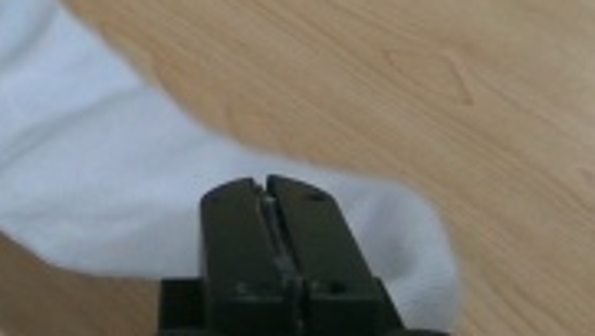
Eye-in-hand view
<question>When you look at this picture and think about how far things are from the camera, which would you say is nearer, the spot at pixel (24,212) or the spot at pixel (300,314)?</question>
<answer>The spot at pixel (300,314).</answer>
<question>From where this photo was taken, how far away is the spot at pixel (37,308)?</question>
<answer>7 inches.</answer>
<question>Going by depth from the camera, is the spot at pixel (521,28) the nearer one relative to the spot at pixel (244,123)?</question>
<answer>Nope.</answer>
<question>What distance is there between the spot at pixel (37,308) and the spot at pixel (133,64)?</question>
<answer>3 inches.</answer>
<question>what depth is the spot at pixel (557,196) at</question>
<answer>8 inches.</answer>
<question>i need the depth for the spot at pixel (133,64)</question>
<answer>9 inches.</answer>
